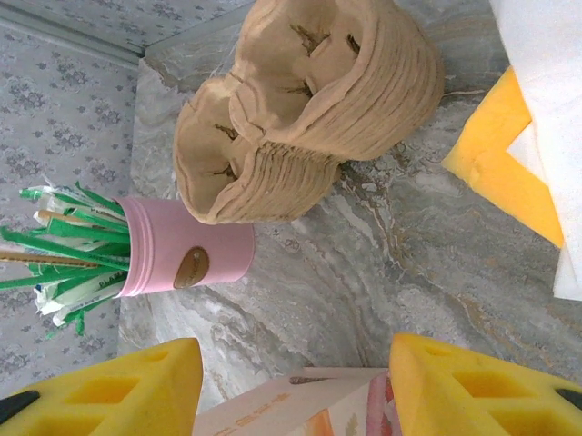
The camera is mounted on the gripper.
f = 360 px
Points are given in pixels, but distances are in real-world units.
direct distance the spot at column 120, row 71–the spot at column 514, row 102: 28.3in
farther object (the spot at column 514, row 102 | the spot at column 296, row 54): the spot at column 296, row 54
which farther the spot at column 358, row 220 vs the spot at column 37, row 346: the spot at column 37, row 346
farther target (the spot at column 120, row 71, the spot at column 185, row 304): the spot at column 120, row 71
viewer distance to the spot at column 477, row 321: 10.8in
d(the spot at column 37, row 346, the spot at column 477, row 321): 28.9in
